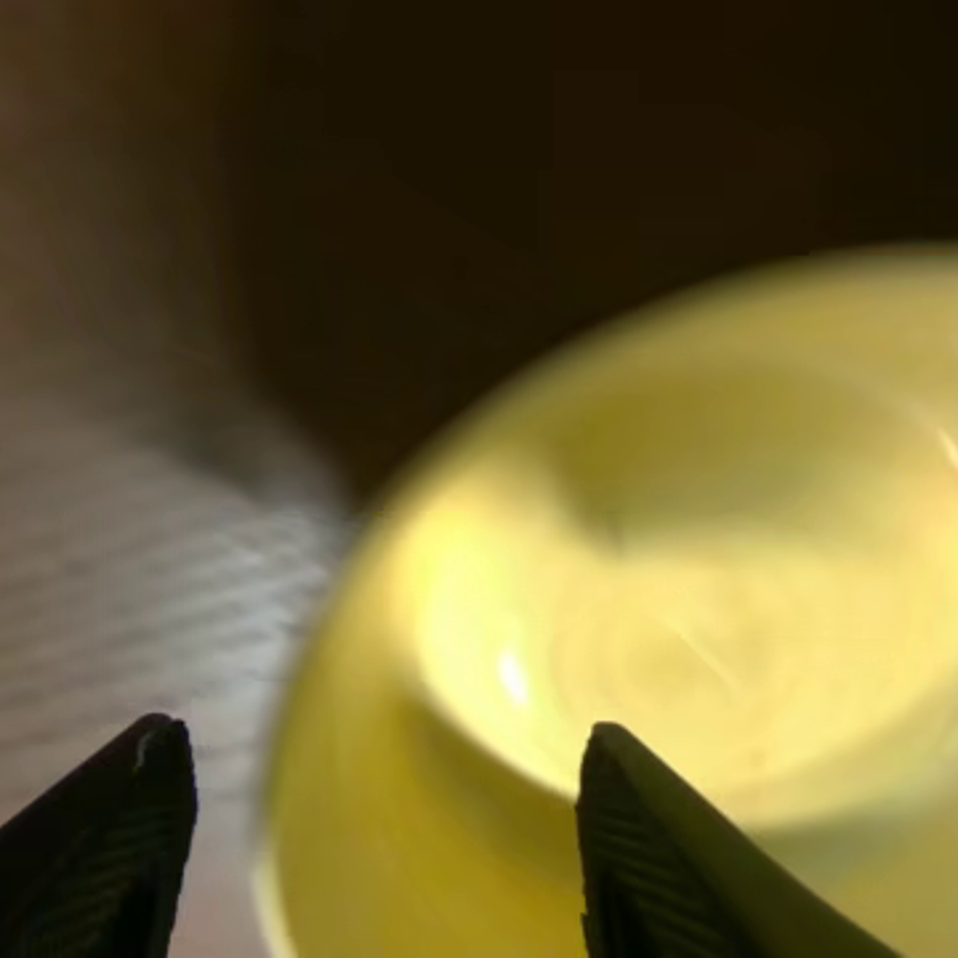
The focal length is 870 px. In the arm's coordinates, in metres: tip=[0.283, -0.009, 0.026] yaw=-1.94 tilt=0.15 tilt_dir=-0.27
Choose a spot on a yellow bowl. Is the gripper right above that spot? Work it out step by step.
Yellow bowl: pixel (823, 533)
Where the gripper would land: (377, 672)
Error right in the picture ≈ 0.058 m
Error up in the picture ≈ 0.022 m
Picture right, in the arm's axes = (cos(yaw), sin(yaw)) = (cos(-1.94), sin(-1.94)) = (-0.361, -0.933)
Picture up, in the arm's axes = (-sin(yaw), cos(yaw)) = (0.933, -0.361)
Move = error right × picture right + error up × picture up = 0.058 × (-0.361, -0.933) + 0.022 × (0.933, -0.361) = (0.000, -0.062) m
Target = tip + move = (0.283, -0.009) + (0.000, -0.062) = (0.283, -0.071) m
Distance to move = √(0.000² + (-0.062)²) = 0.062 m
Lined up (within 0.02 m)? 0.062 ≥ 0.02, so no
